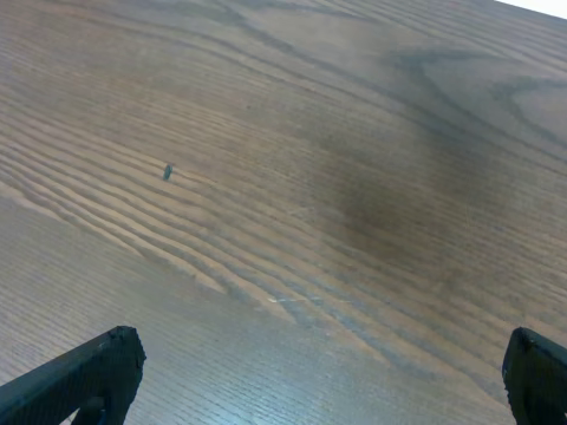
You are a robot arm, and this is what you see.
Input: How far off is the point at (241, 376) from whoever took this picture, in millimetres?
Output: Approx. 282 millimetres
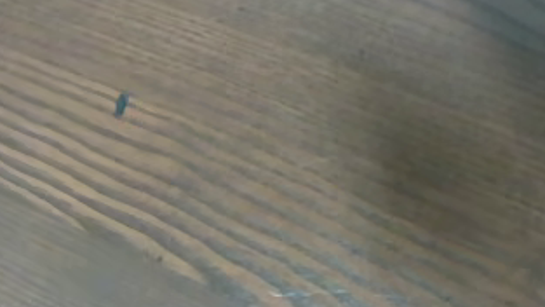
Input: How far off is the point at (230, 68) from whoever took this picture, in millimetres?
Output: Approx. 342 millimetres
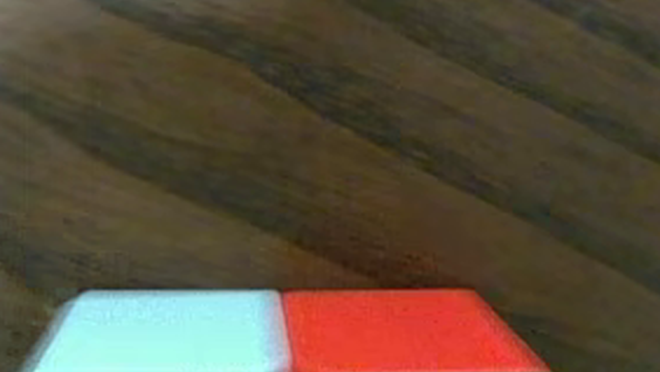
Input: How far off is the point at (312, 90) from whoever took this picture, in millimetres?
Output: Approx. 90 millimetres
